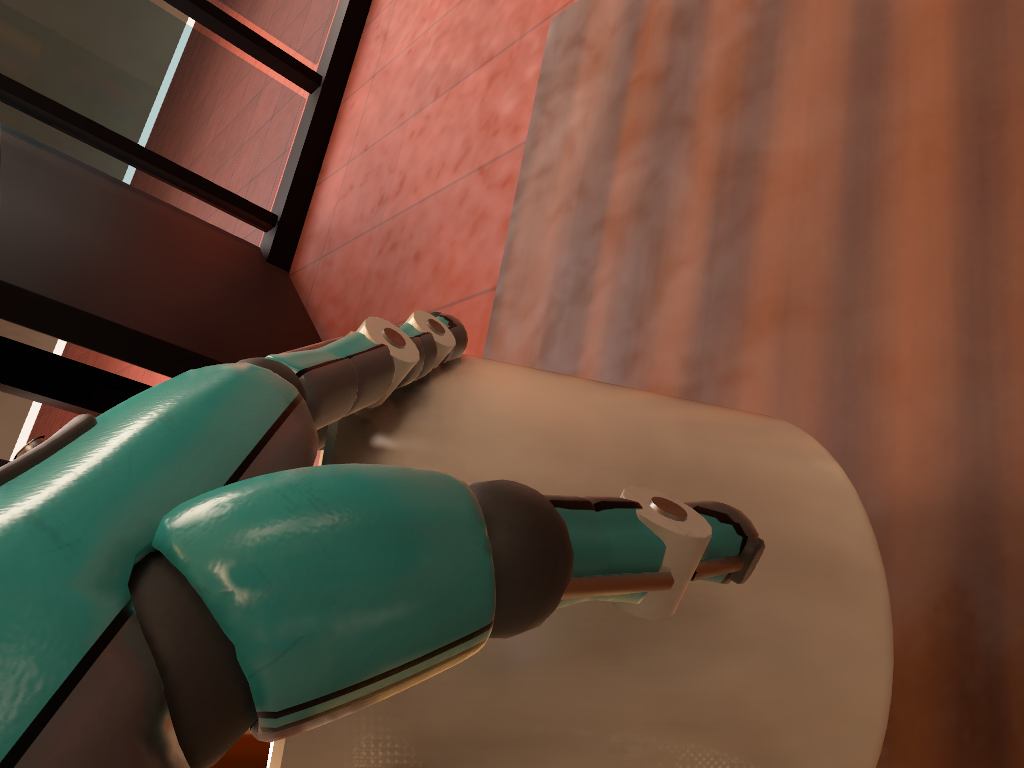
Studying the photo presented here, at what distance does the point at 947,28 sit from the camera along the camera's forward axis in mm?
245

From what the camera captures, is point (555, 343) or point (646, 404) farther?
point (555, 343)

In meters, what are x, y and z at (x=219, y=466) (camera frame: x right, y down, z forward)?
(-0.026, 0.007, 0.067)

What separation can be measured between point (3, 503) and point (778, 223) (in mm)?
262

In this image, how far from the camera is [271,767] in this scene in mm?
104

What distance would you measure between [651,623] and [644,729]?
0.63 inches

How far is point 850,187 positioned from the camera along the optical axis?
0.827 ft

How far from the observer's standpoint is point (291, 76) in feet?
7.463

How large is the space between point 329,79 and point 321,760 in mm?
2461

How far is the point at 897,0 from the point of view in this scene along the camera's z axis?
0.265 m

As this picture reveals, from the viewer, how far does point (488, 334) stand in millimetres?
387

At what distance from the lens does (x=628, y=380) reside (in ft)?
0.982

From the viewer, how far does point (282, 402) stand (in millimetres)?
81

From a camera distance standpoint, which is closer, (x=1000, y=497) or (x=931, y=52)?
(x=1000, y=497)

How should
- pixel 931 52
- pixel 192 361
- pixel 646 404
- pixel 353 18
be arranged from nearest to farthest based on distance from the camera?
pixel 646 404, pixel 931 52, pixel 192 361, pixel 353 18

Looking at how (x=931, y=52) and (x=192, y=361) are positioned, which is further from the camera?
(x=192, y=361)

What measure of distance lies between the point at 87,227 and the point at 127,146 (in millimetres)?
491

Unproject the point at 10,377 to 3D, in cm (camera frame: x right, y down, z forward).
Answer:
(-110.2, -1.4, 164.7)

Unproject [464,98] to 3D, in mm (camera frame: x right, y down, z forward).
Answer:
(-104, -624, 1637)

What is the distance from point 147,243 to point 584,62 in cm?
149.3

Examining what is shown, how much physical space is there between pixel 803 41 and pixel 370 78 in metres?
2.097

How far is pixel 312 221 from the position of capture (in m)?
2.121

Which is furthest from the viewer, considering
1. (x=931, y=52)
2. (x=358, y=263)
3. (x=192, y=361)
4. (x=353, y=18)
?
(x=353, y=18)
